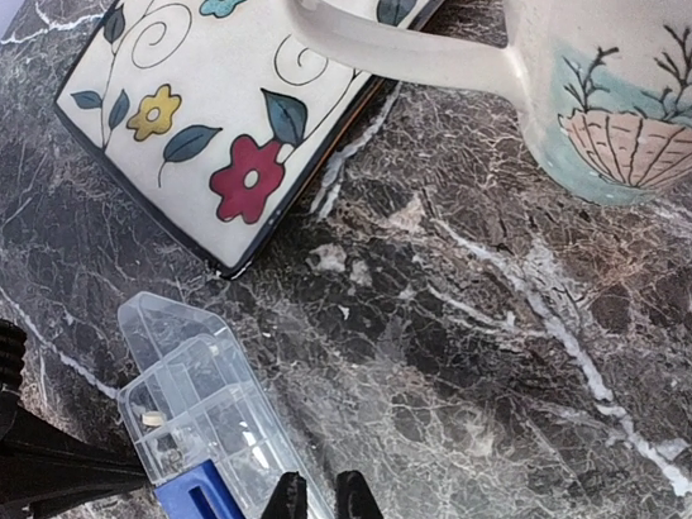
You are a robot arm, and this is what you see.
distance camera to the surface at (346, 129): 15.8 cm
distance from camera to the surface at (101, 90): 22.5 cm
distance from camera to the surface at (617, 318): 13.5 cm
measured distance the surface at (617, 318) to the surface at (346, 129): 12.2 cm
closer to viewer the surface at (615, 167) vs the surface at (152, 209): the surface at (615, 167)
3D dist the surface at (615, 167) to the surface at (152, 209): 18.2 cm
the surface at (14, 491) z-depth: 12.0 cm
